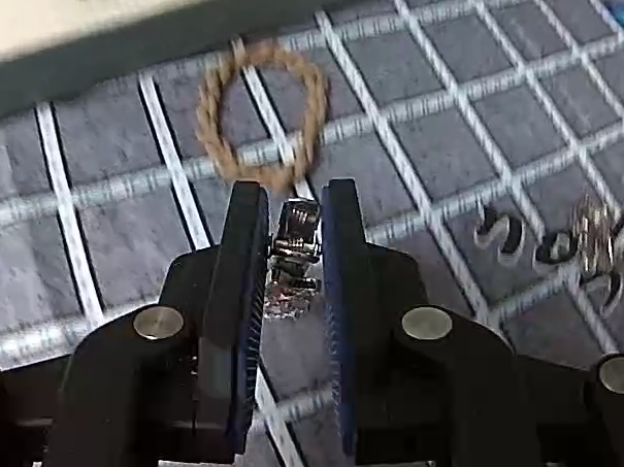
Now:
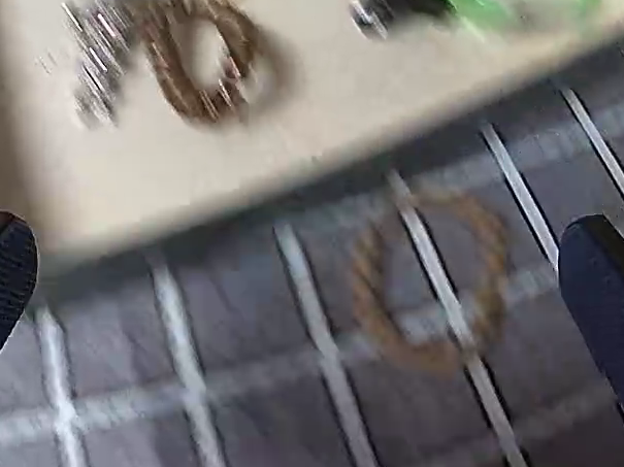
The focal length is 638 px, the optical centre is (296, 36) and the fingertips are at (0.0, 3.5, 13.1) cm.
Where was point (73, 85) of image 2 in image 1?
out of view
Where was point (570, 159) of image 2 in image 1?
[386, 35]
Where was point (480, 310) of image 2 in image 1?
[305, 143]
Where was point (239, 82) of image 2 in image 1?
out of view
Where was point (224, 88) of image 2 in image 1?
out of view
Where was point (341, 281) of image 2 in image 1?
[190, 118]
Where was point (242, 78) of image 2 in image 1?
out of view
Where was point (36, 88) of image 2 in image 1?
out of view
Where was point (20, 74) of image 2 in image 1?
out of view
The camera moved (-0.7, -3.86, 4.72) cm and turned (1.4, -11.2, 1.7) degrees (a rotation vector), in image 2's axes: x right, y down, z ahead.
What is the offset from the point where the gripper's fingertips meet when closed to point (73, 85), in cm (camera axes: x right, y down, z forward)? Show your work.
Same point in image 1: out of view, so can't triangulate
Depth ≈ 22.3 cm
Right of the camera ≈ -8.2 cm
Down from the camera ≈ 1.8 cm
From the fingertips = (right, down, depth) - fingertips = (-8.2, 1.8, 22.3) - (0.0, 3.5, 13.1) = (-8.2, -1.7, 9.2) cm
Would the fingertips close on that exact spot? no
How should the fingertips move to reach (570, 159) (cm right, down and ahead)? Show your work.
Same point in image 1: (386, 35)
Lens distortion: too large to triangulate
Depth ≈ 20.9 cm
Right of the camera ≈ 9.8 cm
Down from the camera ≈ 4.4 cm
From the fingertips = (right, down, depth) - fingertips = (9.8, 4.4, 20.9) - (0.0, 3.5, 13.1) = (9.8, 0.9, 7.8) cm
Would the fingertips close on that exact spot? no
